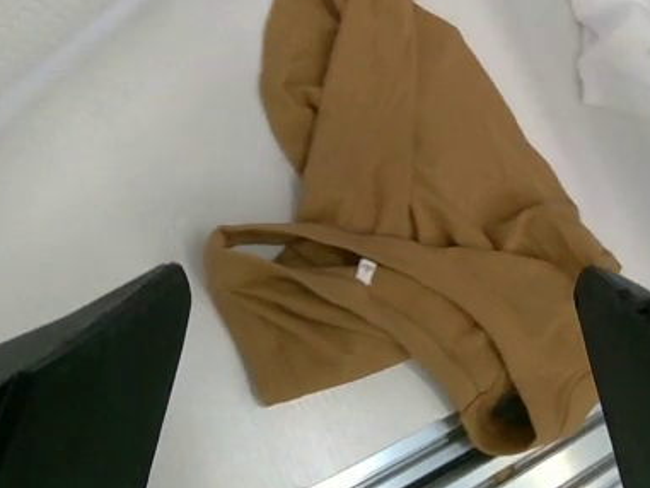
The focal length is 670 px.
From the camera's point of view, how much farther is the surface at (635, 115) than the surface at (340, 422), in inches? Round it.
About 5 inches.
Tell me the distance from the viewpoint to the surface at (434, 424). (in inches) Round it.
About 18 inches.
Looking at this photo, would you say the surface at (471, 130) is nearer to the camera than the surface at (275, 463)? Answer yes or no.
No.
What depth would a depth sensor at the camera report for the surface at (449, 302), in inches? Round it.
About 18 inches.
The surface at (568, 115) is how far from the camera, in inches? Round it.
About 22 inches.
